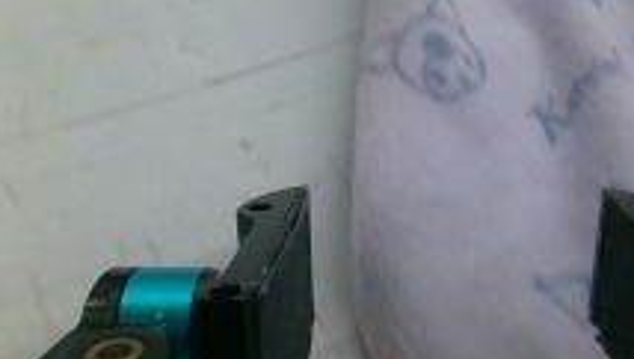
1. Point column 528, row 51 is it farther from camera than point column 579, row 271?
(1) No
(2) Yes
(2) Yes
2. Could you estimate how far point column 436, row 63 is from the camera?
(1) 0.14 m
(2) 0.08 m
(1) 0.14 m
3. Depth of point column 247, row 105 from the viewer?
(1) 0.08 m
(2) 0.14 m
(3) 0.04 m
(4) 0.25 m
(2) 0.14 m
4. Who's farther from the camera here, point column 10, row 102 or point column 499, row 313?
(1) point column 10, row 102
(2) point column 499, row 313
(1) point column 10, row 102
5. what is distance of point column 436, row 221 to the camera
(1) 0.07 m
(2) 0.11 m
(2) 0.11 m
6. I need the actual distance from point column 499, row 313 to point column 247, row 105, not the on-screen one.
(1) 0.07 m
(2) 0.05 m
(3) 0.03 m
(1) 0.07 m
7. Between point column 579, row 271 and point column 528, row 51, what's the distance?
(1) 0.04 m
(2) 0.06 m
(2) 0.06 m
